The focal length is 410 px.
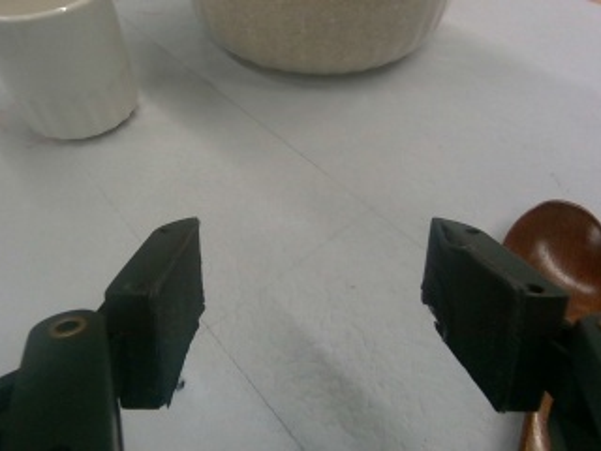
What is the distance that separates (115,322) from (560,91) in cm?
28.9

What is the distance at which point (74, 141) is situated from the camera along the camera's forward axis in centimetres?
21.5

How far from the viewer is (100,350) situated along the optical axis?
59 millimetres

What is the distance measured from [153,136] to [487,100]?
0.648 feet

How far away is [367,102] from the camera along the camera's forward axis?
0.805 ft

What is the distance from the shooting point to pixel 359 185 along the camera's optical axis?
20.3 cm

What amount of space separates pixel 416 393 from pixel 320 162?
0.387 ft

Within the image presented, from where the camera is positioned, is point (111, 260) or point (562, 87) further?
point (562, 87)

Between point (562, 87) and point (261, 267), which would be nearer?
point (261, 267)

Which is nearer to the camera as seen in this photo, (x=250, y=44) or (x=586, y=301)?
(x=586, y=301)

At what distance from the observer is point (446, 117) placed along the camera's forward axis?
239 mm

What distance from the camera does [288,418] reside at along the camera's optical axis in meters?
0.136

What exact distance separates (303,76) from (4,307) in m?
0.205

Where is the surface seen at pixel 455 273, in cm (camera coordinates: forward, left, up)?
(8.7, -3.2, -1.0)

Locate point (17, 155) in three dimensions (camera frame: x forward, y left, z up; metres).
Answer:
(0.208, 0.151, 0.038)

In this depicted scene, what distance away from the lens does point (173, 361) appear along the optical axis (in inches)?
2.99

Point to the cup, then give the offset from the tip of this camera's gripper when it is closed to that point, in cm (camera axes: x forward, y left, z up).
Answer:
(53, 66), offset (6.4, 11.4, 7.8)

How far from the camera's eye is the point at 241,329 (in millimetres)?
154
